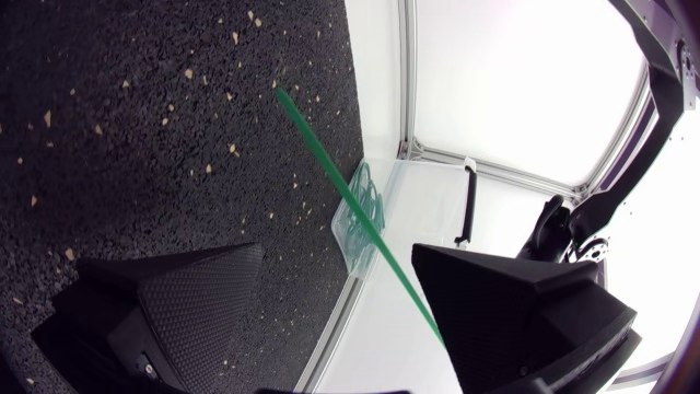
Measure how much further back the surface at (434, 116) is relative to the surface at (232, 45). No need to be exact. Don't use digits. Sixty-one centimetres
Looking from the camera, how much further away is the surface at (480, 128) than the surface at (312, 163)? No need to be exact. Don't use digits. Forty-three centimetres
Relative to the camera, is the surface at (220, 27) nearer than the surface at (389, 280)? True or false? True
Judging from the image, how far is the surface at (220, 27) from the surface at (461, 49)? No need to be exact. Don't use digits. Sixty-two centimetres
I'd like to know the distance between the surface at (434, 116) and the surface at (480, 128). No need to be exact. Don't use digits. Fifteen centimetres
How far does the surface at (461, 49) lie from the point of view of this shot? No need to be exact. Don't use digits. Fifty-two centimetres
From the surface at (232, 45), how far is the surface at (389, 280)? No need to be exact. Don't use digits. Sixty-three centimetres
